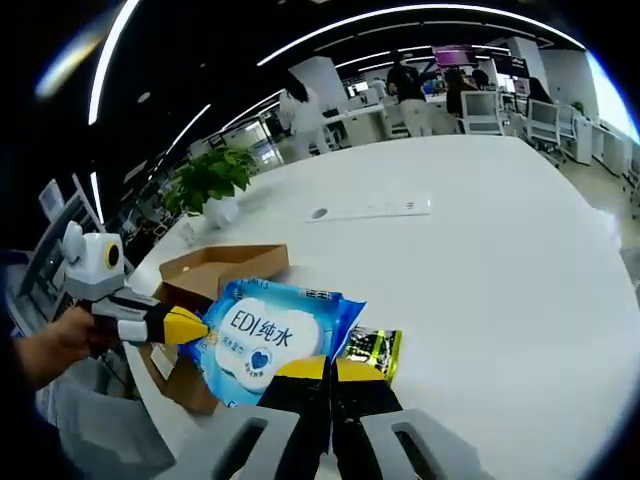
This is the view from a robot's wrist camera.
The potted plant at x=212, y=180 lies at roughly 0.602 m from the camera.
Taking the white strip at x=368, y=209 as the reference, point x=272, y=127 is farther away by 4.579 m.
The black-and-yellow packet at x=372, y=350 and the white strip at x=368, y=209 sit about 0.307 m from each other.
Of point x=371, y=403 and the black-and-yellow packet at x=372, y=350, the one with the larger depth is the black-and-yellow packet at x=372, y=350.
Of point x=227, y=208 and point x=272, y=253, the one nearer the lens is point x=272, y=253.
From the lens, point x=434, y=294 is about 0.242 m away.
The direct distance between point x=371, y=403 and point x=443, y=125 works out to 2.997 m.
